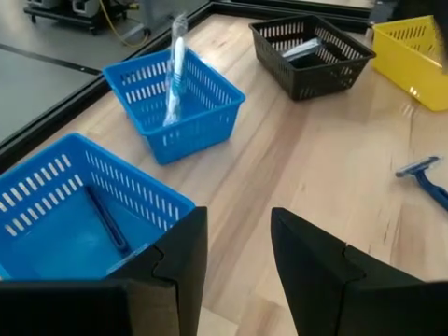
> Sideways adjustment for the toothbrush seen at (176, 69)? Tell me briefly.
2.2 inches left to line up with the toothbrush seen at (176, 69).
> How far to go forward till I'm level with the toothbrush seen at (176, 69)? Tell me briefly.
The toothbrush seen at (176, 69): 11.3 inches.
